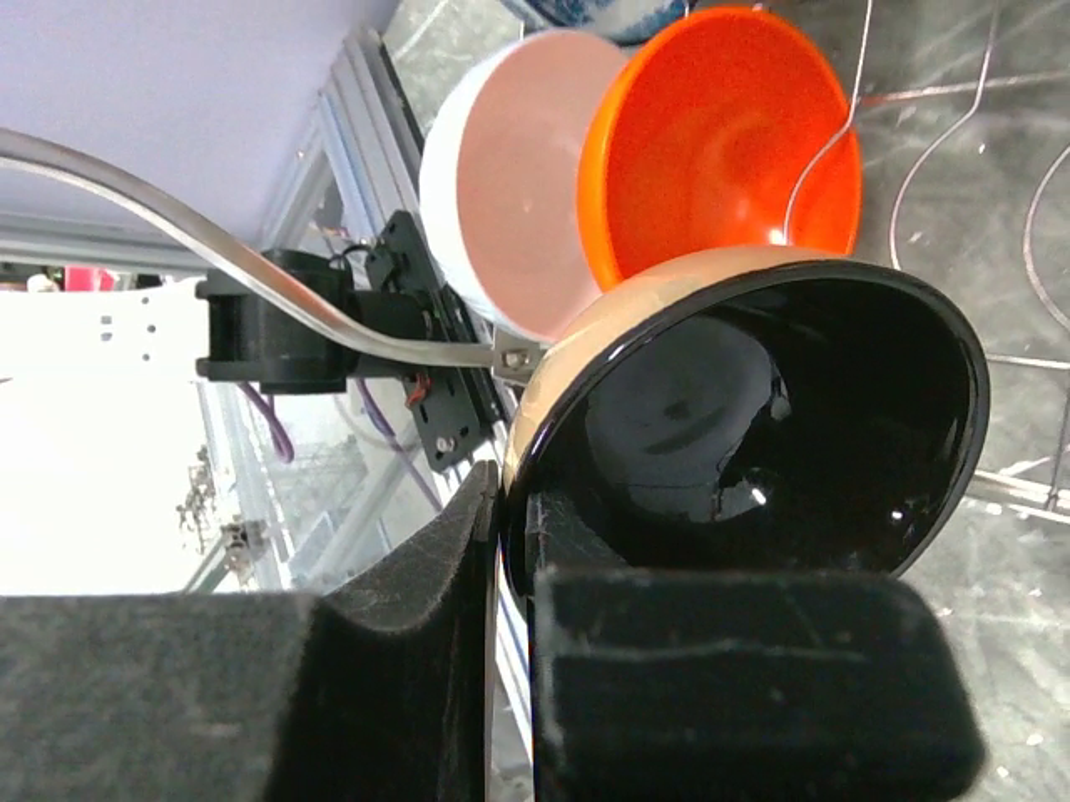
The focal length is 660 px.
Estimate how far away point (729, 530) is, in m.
0.184
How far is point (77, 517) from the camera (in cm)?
219.1
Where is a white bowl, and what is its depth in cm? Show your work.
Position in the image: (499, 166)
Endpoints: (499, 324), (532, 37)
Size in the image = sqrt((532 - 499)^2 + (324 - 37)^2) = 289 px
Actual size ≈ 10.2 cm
Depth = focal length * actual size / size in the image = 660 * 10.2 / 289 = 23.3 cm
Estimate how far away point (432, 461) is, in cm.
48.3
